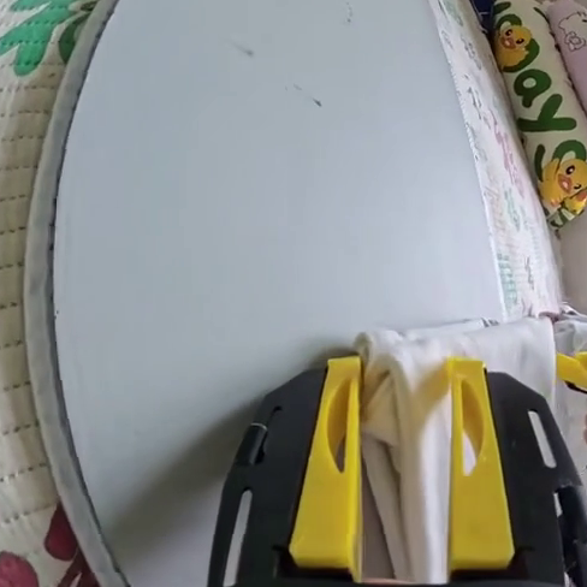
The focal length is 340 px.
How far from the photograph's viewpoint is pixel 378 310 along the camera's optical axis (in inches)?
9.02

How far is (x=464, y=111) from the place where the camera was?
554 mm

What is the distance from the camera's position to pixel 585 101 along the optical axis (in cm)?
91.9

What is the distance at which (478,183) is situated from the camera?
47.6cm

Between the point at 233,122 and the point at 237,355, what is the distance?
0.13 metres

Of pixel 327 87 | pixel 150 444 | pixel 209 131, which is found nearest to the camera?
pixel 150 444

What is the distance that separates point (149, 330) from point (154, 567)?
92mm

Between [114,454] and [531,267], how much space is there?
0.89 m

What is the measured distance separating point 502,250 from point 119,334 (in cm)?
62.1

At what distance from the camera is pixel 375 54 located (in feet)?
1.05

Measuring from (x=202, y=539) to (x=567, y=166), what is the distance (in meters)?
1.53

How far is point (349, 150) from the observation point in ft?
0.82

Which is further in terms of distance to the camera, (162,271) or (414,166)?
(414,166)

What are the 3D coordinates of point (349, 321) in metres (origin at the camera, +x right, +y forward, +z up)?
(0.034, 0.208, -0.017)

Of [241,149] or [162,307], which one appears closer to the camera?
[162,307]

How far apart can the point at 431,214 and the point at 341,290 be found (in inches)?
6.72

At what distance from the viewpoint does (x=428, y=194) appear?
328 millimetres

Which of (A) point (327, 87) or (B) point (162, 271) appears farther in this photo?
(A) point (327, 87)

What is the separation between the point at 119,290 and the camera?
0.13m

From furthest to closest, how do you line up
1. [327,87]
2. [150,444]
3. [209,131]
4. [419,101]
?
[419,101]
[327,87]
[209,131]
[150,444]

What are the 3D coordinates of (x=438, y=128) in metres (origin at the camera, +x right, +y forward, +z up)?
(0.173, 0.397, 0.226)

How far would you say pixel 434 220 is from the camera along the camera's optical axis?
0.32 metres

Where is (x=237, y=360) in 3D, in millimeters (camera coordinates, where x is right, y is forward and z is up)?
(-26, 156, -29)
